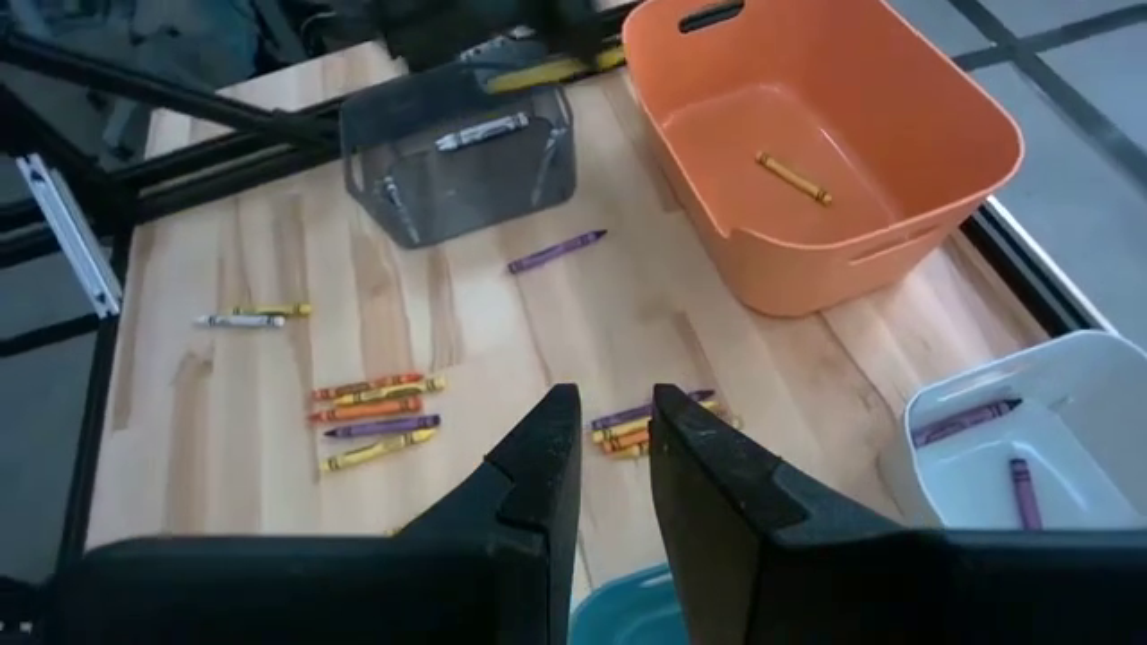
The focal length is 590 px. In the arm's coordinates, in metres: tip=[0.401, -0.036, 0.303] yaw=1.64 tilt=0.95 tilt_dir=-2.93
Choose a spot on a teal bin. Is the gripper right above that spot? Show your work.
Teal bin: pixel (628, 615)
Spot straight below the gripper: (680, 616)
Offset right in the image ≈ -0.030 m
Offset up in the image ≈ -0.001 m
Image right, in the arm's axes = (cos(yaw), sin(yaw)) = (cos(1.64), sin(1.64)) = (-0.069, 0.998)
Image up, in the arm's axes = (-sin(yaw), cos(yaw)) = (-0.998, -0.069)
Move = offset right * image right + offset up * image up = -0.030 * (-0.069, 0.998) + (-0.001) * (-0.998, -0.069) = (0.003, -0.030) m
New position = tip + move = (0.401, -0.036) + (0.003, -0.030) = (0.404, -0.066) m
Distance to move = sqrt(0.003^2 + (-0.030)^2) = 0.030 m
Lined up (within 0.02 m)? 0.030 >= 0.02, so no
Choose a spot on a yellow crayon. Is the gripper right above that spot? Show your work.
Yellow crayon: pixel (391, 445)
Spot straight below the gripper: (680, 616)
Offset right in the image ≈ -0.202 m
Offset up in the image ≈ 0.116 m
Image right, in the arm's axes = (cos(yaw), sin(yaw)) = (cos(1.64), sin(1.64)) = (-0.069, 0.998)
Image up, in the arm's axes = (-sin(yaw), cos(yaw)) = (-0.998, -0.069)
Move = offset right * image right + offset up * image up = -0.202 * (-0.069, 0.998) + 0.116 * (-0.998, -0.069) = (-0.102, -0.210) m
New position = tip + move = (0.401, -0.036) + (-0.102, -0.210) = (0.299, -0.246) m
Distance to move = sqrt((-0.102)^2 + (-0.210)^2) = 0.233 m
Lined up (within 0.02 m)? 0.233 >= 0.02, so no
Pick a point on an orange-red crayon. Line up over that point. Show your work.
Orange-red crayon: pixel (328, 393)
Spot straight below the gripper: (680, 616)
Offset right in the image ≈ -0.263 m
Offset up in the image ≈ 0.163 m
Image right, in the arm's axes = (cos(yaw), sin(yaw)) = (cos(1.64), sin(1.64)) = (-0.069, 0.998)
Image up, in the arm's axes = (-sin(yaw), cos(yaw)) = (-0.998, -0.069)
Move = offset right * image right + offset up * image up = -0.263 * (-0.069, 0.998) + 0.163 * (-0.998, -0.069) = (-0.145, -0.274) m
New position = tip + move = (0.401, -0.036) + (-0.145, -0.274) = (0.256, -0.310) m
Distance to move = sqrt((-0.145)^2 + (-0.274)^2) = 0.310 m
Already lined up (within 0.02 m)? 0.310 >= 0.02, so no
